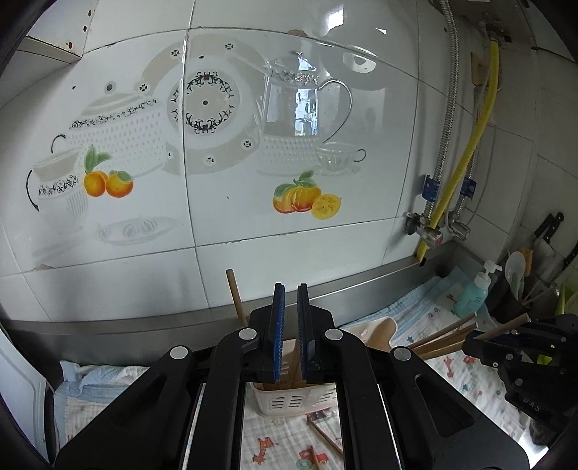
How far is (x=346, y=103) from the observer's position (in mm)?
235

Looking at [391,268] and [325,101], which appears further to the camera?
[391,268]

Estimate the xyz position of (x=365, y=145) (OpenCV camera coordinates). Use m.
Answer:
(0.101, -0.121, 0.275)

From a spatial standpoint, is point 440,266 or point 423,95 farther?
point 440,266

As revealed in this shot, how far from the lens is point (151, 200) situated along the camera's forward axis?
0.667 ft

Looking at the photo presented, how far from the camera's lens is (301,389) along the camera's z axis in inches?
7.34

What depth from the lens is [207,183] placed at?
8.75 inches

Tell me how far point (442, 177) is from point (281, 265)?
0.374m

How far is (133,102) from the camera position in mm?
147

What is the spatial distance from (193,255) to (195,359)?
8.10 inches

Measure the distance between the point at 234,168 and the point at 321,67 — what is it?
15.6cm

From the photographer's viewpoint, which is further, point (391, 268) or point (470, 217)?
point (470, 217)

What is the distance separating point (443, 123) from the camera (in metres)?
0.310

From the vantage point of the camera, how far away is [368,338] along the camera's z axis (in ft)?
0.940

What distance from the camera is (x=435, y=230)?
344 millimetres

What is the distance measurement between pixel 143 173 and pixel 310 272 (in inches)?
10.77

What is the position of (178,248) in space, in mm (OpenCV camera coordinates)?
(-136, 17, 242)

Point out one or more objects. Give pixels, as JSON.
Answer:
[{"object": "loose chopstick", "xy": [325, 436]}, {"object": "spoon", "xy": [514, 268]}]
